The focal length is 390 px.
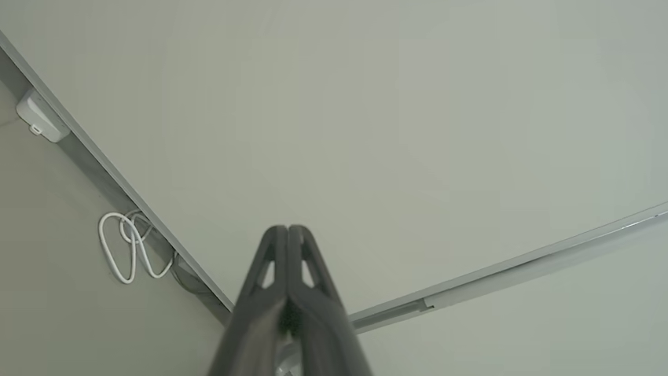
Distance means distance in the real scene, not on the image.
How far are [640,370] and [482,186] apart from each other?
76.9cm

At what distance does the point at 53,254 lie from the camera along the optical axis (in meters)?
0.594

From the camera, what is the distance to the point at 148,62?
635mm

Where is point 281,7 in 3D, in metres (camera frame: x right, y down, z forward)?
(-0.082, -0.283, 0.611)

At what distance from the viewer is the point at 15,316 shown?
49.3cm

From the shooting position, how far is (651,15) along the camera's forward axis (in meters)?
0.645

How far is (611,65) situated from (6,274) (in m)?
1.015

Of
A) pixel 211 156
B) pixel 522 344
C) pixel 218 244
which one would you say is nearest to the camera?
pixel 211 156

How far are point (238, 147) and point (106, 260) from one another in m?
0.340

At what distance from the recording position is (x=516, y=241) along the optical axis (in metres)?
0.845

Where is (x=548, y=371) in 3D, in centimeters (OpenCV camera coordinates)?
(57.5, 49.4, 103.8)

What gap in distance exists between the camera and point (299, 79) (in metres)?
0.664

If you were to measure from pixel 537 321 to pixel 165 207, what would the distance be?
91.0cm

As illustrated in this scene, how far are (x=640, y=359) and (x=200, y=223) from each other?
3.848 ft

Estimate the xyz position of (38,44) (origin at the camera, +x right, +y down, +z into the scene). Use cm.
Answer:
(-50.1, -24.6, 60.8)

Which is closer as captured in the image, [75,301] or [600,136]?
[75,301]

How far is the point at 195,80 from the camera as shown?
2.144 ft

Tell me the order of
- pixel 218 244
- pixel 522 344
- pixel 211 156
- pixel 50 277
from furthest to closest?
1. pixel 522 344
2. pixel 218 244
3. pixel 211 156
4. pixel 50 277

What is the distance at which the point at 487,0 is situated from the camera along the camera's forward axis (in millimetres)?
625

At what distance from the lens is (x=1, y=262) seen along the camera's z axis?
1.666 feet

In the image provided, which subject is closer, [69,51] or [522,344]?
[69,51]

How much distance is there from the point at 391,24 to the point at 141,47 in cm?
41.3

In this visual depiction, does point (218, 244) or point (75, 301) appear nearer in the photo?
point (75, 301)
